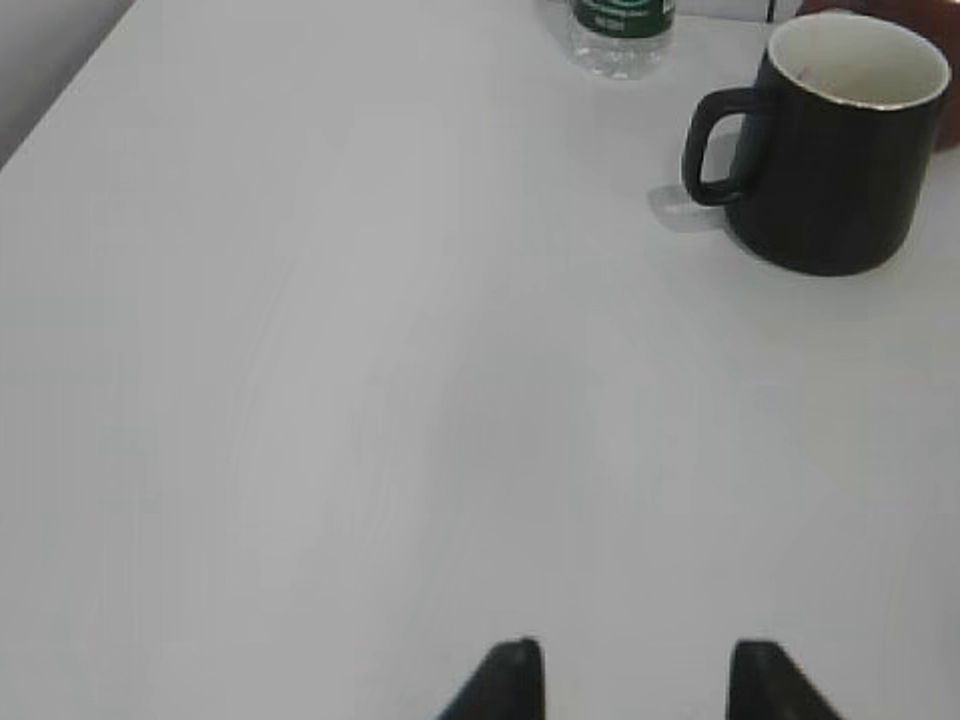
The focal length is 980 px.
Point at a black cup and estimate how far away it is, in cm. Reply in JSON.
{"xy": [858, 199], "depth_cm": 42.1}
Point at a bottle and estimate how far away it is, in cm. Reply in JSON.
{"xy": [618, 35], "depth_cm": 55.4}
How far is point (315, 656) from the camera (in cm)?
31.6
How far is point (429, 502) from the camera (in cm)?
36.0
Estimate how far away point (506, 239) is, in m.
0.467
